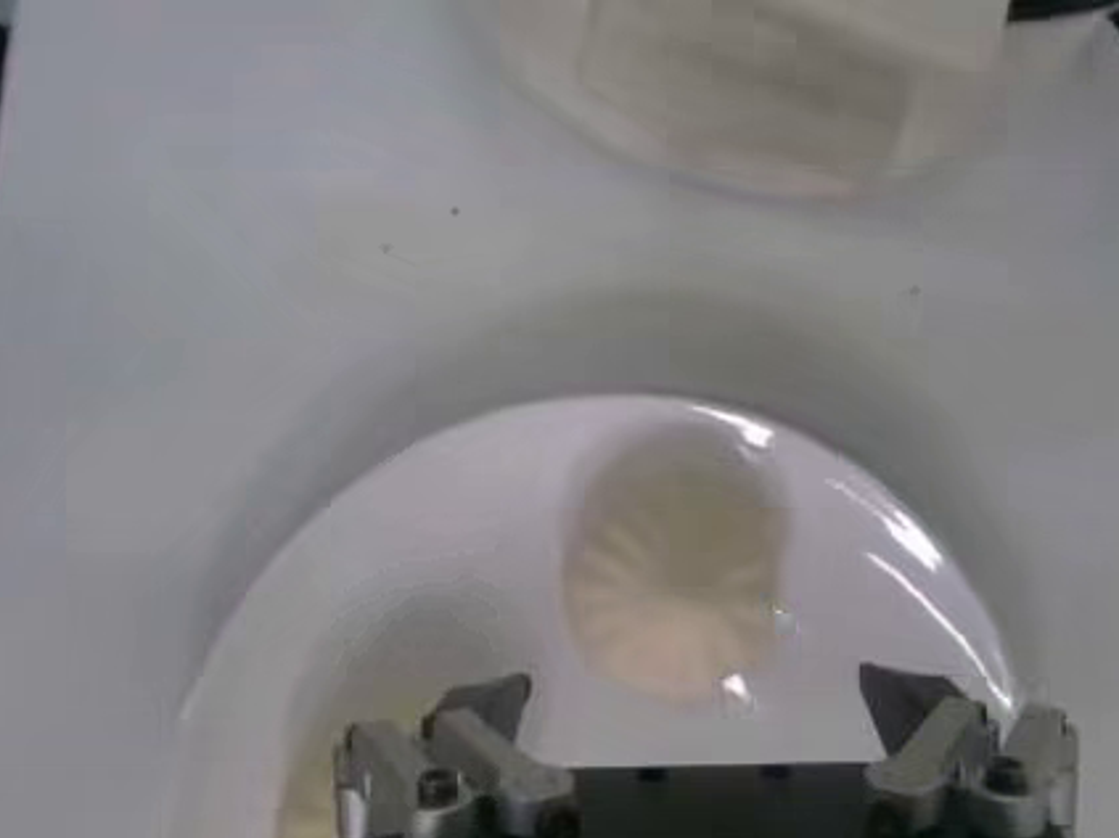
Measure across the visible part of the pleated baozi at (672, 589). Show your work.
Real size ≈ 9.9 cm
Edge pixels: (664, 700), (685, 428)
Apparent size = sqrt((685 - 664)^2 + (700 - 428)^2) = 273 px
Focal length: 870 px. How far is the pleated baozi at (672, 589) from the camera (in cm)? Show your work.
Depth = focal length * real size / apparent size = 870 * 9.9 / 273 = 31.5 cm
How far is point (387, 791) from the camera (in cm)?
16.5
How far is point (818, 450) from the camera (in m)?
0.325
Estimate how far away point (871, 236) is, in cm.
36.1
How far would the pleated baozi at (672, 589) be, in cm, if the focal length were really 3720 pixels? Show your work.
Depth = focal length * real size / apparent size = 3720 * 9.9 / 273 = 134.9 cm
